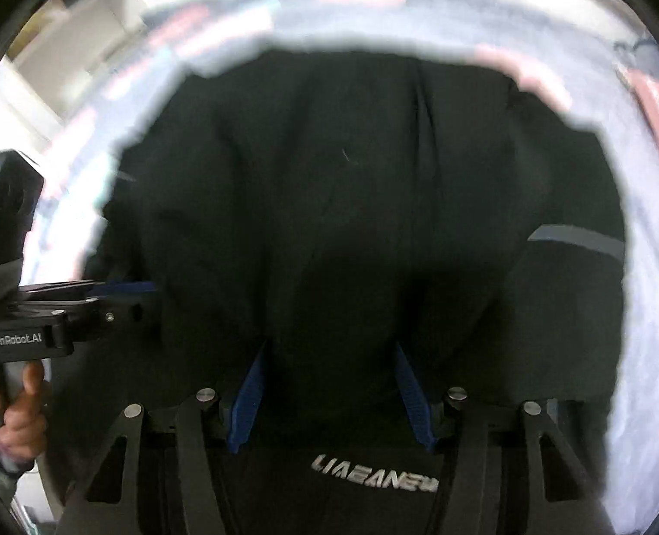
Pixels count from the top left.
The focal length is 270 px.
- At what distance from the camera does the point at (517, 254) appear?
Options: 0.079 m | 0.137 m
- 0.137 m
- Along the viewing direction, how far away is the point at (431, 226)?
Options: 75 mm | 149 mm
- 149 mm
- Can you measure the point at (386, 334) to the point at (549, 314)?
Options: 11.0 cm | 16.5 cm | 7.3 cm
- 11.0 cm
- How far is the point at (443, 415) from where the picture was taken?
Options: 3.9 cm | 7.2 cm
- 7.2 cm
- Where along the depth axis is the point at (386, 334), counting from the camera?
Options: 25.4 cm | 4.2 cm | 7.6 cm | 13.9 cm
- 13.9 cm
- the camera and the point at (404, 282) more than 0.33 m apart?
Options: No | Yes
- No
